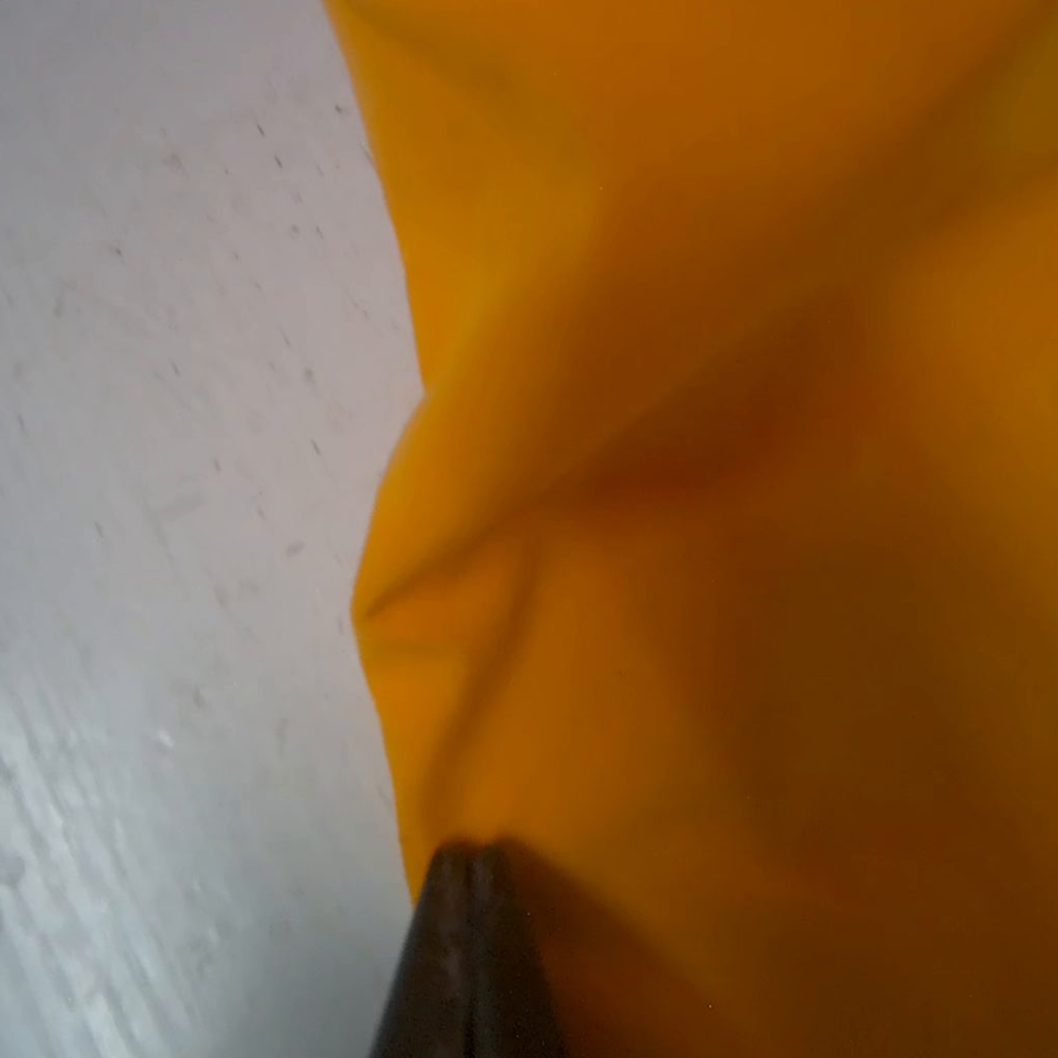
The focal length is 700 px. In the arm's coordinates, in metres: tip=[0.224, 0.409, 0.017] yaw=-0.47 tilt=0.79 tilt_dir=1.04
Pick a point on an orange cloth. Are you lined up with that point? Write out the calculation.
Orange cloth: at (908, 595)
Spot straight below the gripper: (458, 872)
Gap right in the image ≈ 0.072 m
Gap up in the image ≈ 0.037 m
Image right, in the arm's axes = (cos(yaw), sin(yaw)) = (cos(-0.47), sin(-0.47)) = (0.892, -0.453)
Image up, in the arm's axes = (-sin(yaw), cos(yaw)) = (0.453, 0.892)
Move = gap right × image right + gap up × image up = 0.072 × (0.892, -0.453) + 0.037 × (0.453, 0.892) = (0.081, 0.000) m
Goal = tip + move = (0.224, 0.409) + (0.081, 0.000) = (0.305, 0.409) m
Length of the move = √(0.081² + 0.000²) = 0.081 m
Lined up (within 0.02 m)? 0.081 ≥ 0.02, so no
